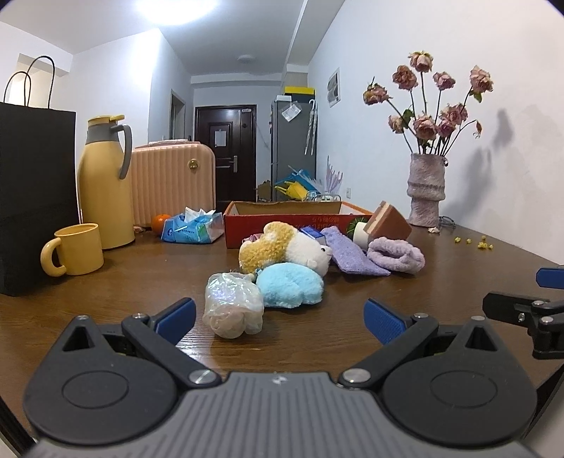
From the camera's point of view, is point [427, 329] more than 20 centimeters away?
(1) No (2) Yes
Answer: (1) No
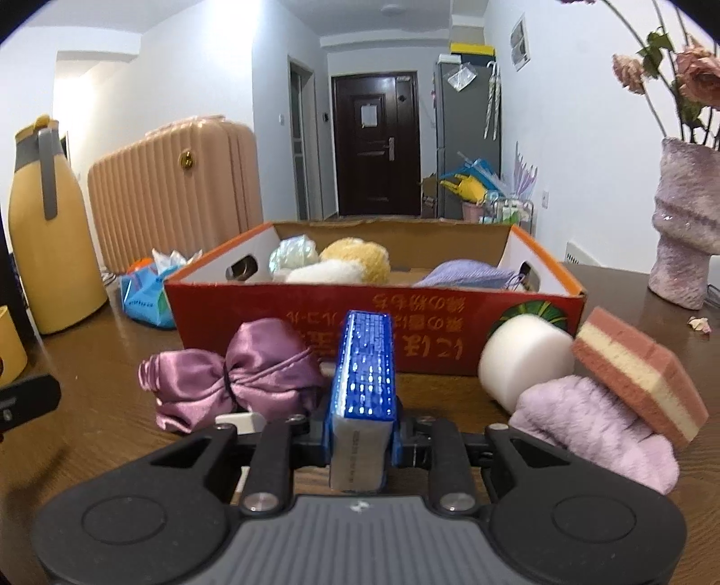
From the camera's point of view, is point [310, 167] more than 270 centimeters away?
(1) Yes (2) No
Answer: (1) Yes
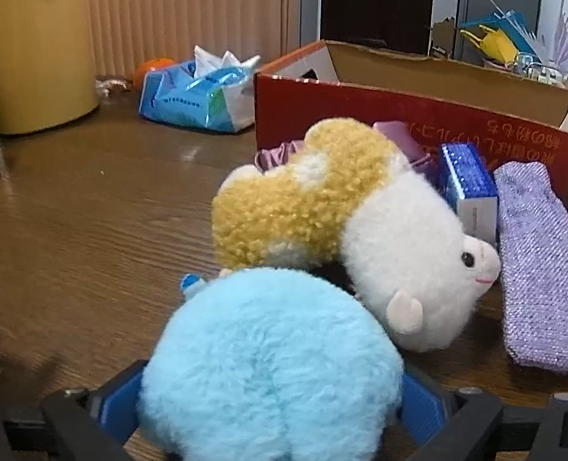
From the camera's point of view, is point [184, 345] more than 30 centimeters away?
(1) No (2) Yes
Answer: (1) No
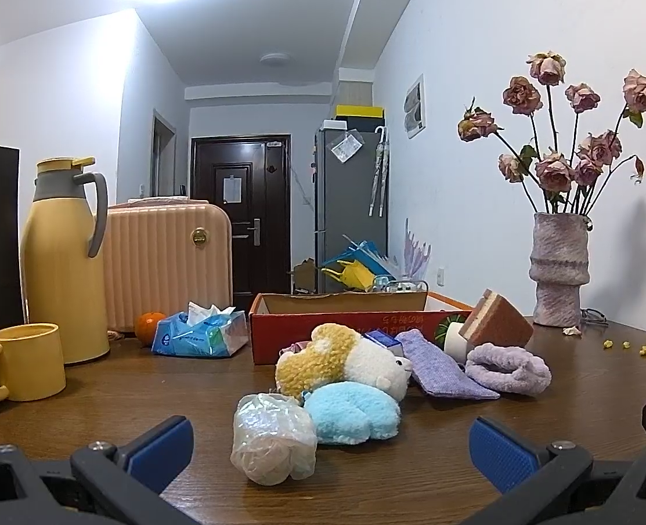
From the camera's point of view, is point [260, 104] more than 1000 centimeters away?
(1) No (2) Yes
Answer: (1) No
